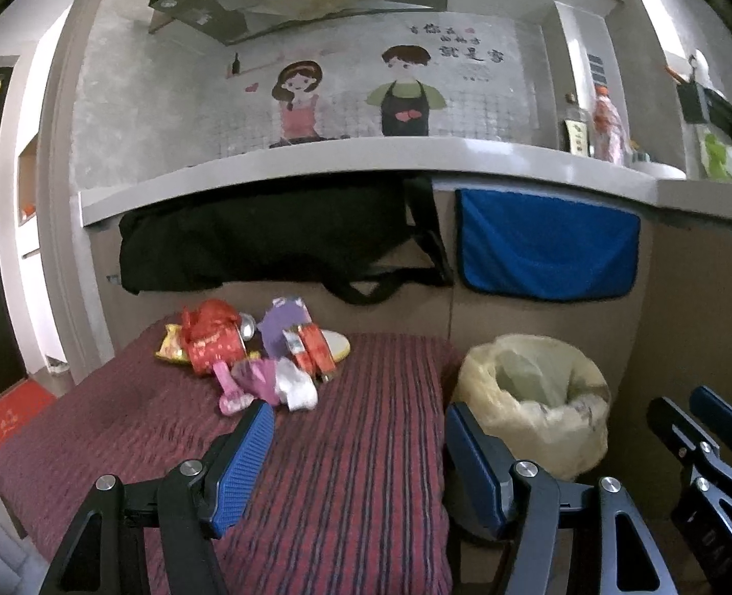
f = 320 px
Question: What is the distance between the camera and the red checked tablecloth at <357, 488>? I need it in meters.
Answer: 0.240 meters

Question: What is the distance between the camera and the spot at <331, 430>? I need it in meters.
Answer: 0.317 meters

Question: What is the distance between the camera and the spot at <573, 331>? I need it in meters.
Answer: 0.485 meters

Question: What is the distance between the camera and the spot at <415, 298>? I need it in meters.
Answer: 0.525 meters

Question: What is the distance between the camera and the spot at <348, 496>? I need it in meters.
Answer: 0.231 meters

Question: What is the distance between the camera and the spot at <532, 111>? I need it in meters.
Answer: 0.834 meters

